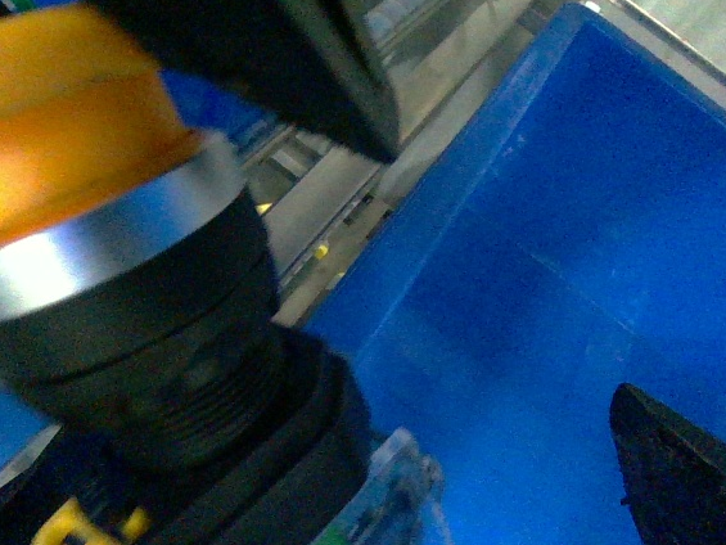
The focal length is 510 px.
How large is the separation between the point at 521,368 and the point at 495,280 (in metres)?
0.071

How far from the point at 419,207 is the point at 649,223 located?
0.831ft

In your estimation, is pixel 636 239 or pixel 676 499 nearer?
pixel 676 499

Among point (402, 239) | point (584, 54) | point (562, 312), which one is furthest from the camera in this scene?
point (562, 312)

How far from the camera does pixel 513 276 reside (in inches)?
16.48

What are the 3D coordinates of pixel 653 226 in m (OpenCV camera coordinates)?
(0.205, -0.032, 0.365)

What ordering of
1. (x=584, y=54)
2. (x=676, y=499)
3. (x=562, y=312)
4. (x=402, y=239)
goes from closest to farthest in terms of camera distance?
(x=676, y=499) < (x=402, y=239) < (x=584, y=54) < (x=562, y=312)

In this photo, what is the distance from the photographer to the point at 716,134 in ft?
1.006

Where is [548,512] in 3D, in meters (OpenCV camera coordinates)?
(0.121, 0.158, 0.334)

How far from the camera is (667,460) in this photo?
0.084m

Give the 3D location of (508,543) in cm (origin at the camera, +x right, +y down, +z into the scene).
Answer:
(9.0, 16.8, 31.6)

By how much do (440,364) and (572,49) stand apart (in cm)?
21.6

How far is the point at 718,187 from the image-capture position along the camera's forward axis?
12.87 inches

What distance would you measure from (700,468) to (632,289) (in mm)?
368

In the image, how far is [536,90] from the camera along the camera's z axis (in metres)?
0.252

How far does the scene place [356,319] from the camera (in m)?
0.158

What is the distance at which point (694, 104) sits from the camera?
0.300 metres

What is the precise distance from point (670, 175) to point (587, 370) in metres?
0.159

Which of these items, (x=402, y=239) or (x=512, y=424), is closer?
(x=402, y=239)

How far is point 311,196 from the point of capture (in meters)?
0.344

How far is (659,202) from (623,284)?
0.081 metres

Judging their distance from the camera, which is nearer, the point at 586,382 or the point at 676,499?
the point at 676,499

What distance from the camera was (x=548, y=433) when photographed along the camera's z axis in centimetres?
36.5
